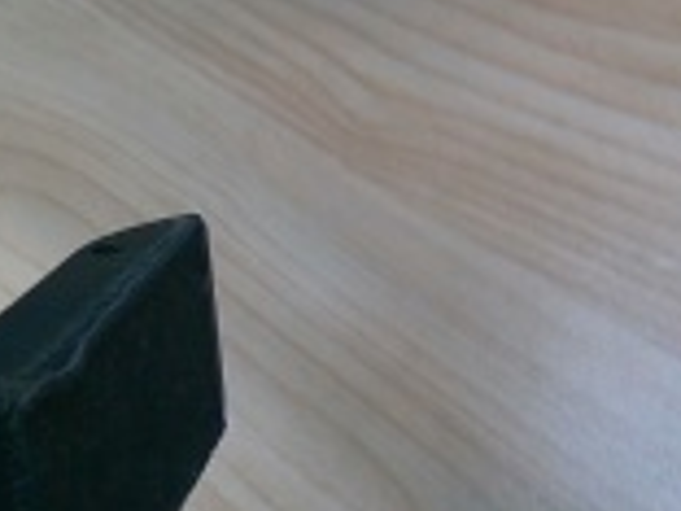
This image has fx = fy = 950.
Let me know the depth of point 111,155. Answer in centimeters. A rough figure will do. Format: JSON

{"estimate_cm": 19}

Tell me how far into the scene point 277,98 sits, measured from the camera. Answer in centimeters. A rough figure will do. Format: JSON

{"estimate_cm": 20}

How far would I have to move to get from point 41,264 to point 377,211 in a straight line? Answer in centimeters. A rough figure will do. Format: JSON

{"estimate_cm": 6}

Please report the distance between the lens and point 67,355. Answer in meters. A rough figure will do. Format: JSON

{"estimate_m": 0.07}

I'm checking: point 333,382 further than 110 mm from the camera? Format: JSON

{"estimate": true}

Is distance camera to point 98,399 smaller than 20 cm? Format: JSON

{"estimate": true}

